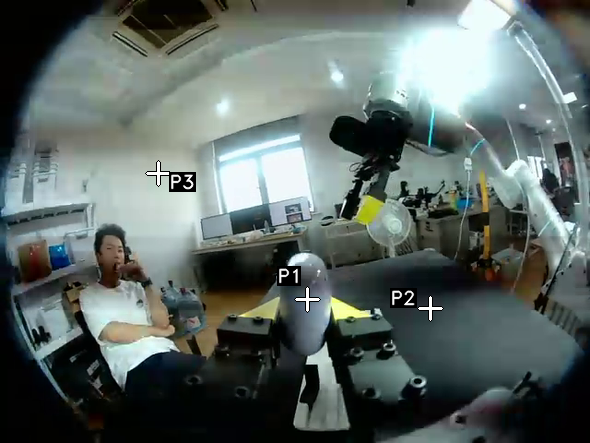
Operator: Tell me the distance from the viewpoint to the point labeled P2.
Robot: The camera is separated from the point labeled P2 by 0.34 meters.
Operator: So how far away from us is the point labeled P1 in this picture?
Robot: The point labeled P1 sits 0.08 meters from the camera.
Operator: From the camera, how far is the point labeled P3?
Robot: From the lens, the point labeled P3 is about 2.06 meters away.
